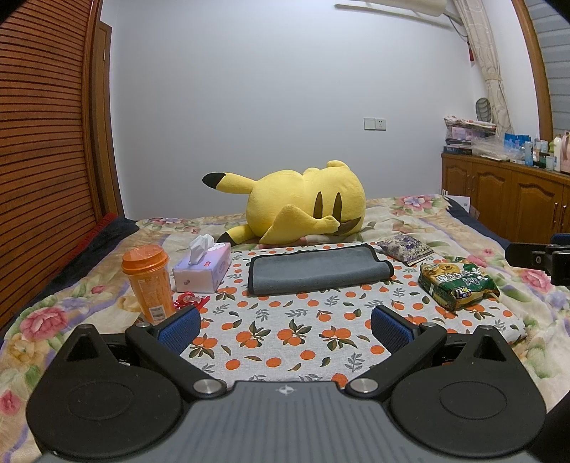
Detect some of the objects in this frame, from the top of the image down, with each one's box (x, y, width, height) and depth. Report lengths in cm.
- clear plastic bag: [444, 116, 52, 28]; 153.2 cm
- white wall switch: [364, 118, 13, 12]; 171.0 cm
- white wall switch: [374, 119, 13, 12]; 171.1 cm
- clear plastic bag: [472, 137, 52, 24]; 120.9 cm
- yellow pikachu plush toy: [203, 161, 163, 85]; 71.6 cm
- tissue box: [173, 243, 58, 50]; 51.5 cm
- gray cloth mat: [248, 244, 146, 51]; 55.9 cm
- orange plastic cup: [122, 245, 53, 79]; 36.3 cm
- green snack bag: [418, 259, 82, 52]; 40.4 cm
- red candy wrapper: [173, 291, 38, 19]; 48.4 cm

